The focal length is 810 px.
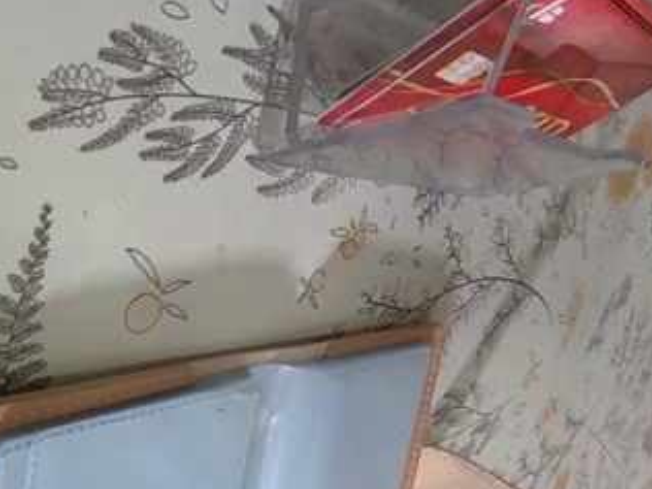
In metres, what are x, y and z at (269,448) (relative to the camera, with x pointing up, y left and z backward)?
(-0.045, 0.013, -0.173)

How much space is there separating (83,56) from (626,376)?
38.6 centimetres

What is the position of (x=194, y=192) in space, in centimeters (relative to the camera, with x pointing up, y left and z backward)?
(1.0, 2.5, -15.1)

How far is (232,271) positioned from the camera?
0.540ft

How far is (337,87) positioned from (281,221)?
0.031 metres

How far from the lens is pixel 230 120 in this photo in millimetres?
153

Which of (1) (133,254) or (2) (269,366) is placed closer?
(1) (133,254)

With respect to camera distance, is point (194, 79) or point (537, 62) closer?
point (194, 79)

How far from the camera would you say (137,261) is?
0.144 meters

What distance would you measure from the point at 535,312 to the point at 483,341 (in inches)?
1.56

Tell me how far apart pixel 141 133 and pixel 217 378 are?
0.172 ft

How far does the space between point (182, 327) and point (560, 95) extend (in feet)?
0.337

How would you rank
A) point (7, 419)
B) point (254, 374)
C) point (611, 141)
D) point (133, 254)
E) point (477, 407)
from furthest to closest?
1. point (611, 141)
2. point (477, 407)
3. point (254, 374)
4. point (133, 254)
5. point (7, 419)

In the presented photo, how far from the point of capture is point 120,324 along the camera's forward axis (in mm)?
144

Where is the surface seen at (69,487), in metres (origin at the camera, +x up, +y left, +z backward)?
(-0.040, 0.043, -0.130)

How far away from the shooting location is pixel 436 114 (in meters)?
0.142

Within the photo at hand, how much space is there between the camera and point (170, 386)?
0.151 metres

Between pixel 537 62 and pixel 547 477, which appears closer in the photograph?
pixel 537 62

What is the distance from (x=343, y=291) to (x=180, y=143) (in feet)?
0.225

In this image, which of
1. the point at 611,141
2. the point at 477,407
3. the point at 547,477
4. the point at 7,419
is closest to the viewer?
the point at 7,419

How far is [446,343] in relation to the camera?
0.252 metres

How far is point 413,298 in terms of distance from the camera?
0.229 m

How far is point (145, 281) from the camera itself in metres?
0.146
